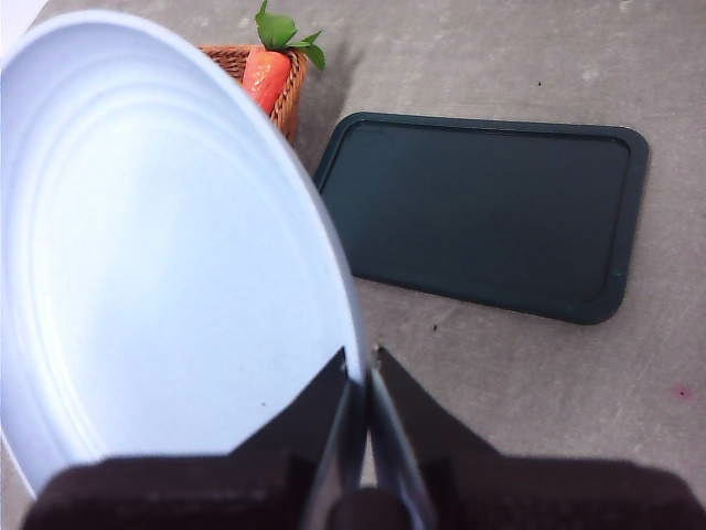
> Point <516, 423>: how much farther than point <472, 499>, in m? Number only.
0.277
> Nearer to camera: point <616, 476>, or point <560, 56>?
point <616, 476>
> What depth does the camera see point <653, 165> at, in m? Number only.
0.376
